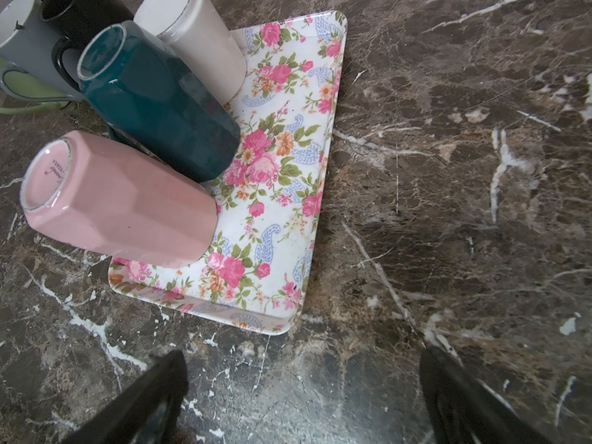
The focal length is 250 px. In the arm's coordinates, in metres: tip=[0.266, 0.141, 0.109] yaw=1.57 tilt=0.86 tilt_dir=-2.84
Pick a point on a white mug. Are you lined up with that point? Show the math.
White mug: pixel (188, 25)
Going straight down, the gripper lands at: (346, 338)
Error right in the image ≈ -0.108 m
Error up in the image ≈ 0.240 m
Image right, in the arm's axes = (cos(yaw), sin(yaw)) = (cos(1.57), sin(1.57)) = (0.001, 1.000)
Image up, in the arm's axes = (-sin(yaw), cos(yaw)) = (-1.000, 0.001)
Move = error right · image right + error up · image up = -0.108 · (0.001, 1.000) + 0.240 · (-1.000, 0.001) = (-0.240, -0.108) m
Target = tip + move = (0.266, 0.141) + (-0.240, -0.108) = (0.026, 0.033) m
Distance to move = √((-0.240)² + (-0.108)²) = 0.263 m
Lined up (within 0.02 m)? 0.263 ≥ 0.02, so no
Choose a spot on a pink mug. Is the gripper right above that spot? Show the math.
Pink mug: pixel (101, 198)
Going straight down, the gripper lands at: (346, 338)
Error right in the image ≈ -0.129 m
Error up in the image ≈ 0.081 m
Image right, in the arm's axes = (cos(yaw), sin(yaw)) = (cos(1.57), sin(1.57)) = (0.001, 1.000)
Image up, in the arm's axes = (-sin(yaw), cos(yaw)) = (-1.000, 0.001)
Move = error right · image right + error up · image up = -0.129 · (0.001, 1.000) + 0.081 · (-1.000, 0.001) = (-0.081, -0.129) m
Target = tip + move = (0.266, 0.141) + (-0.081, -0.129) = (0.185, 0.012) m
Distance to move = √((-0.081)² + (-0.129)²) = 0.152 m
Lined up (within 0.02 m)? 0.152 ≥ 0.02, so no
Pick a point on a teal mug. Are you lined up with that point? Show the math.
Teal mug: pixel (141, 87)
Going straight down, the gripper lands at: (346, 338)
Error right in the image ≈ -0.116 m
Error up in the image ≈ 0.158 m
Image right, in the arm's axes = (cos(yaw), sin(yaw)) = (cos(1.57), sin(1.57)) = (0.001, 1.000)
Image up, in the arm's axes = (-sin(yaw), cos(yaw)) = (-1.000, 0.001)
Move = error right · image right + error up · image up = -0.116 · (0.001, 1.000) + 0.158 · (-1.000, 0.001) = (-0.158, -0.116) m
Target = tip + move = (0.266, 0.141) + (-0.158, -0.116) = (0.108, 0.025) m
Distance to move = √((-0.158)² + (-0.116)²) = 0.196 m
Lined up (within 0.02 m)? 0.196 ≥ 0.02, so no
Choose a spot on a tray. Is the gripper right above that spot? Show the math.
Tray: pixel (244, 287)
Going straight down, the gripper lands at: (346, 338)
Error right in the image ≈ -0.085 m
Error up in the image ≈ 0.037 m
Image right, in the arm's axes = (cos(yaw), sin(yaw)) = (cos(1.57), sin(1.57)) = (0.001, 1.000)
Image up, in the arm's axes = (-sin(yaw), cos(yaw)) = (-1.000, 0.001)
Move = error right · image right + error up · image up = -0.085 · (0.001, 1.000) + 0.037 · (-1.000, 0.001) = (-0.037, -0.085) m
Target = tip + move = (0.266, 0.141) + (-0.037, -0.085) = (0.229, 0.056) m
Distance to move = √((-0.037)² + (-0.085)²) = 0.093 m
Lined up (within 0.02 m)? 0.093 ≥ 0.02, so no
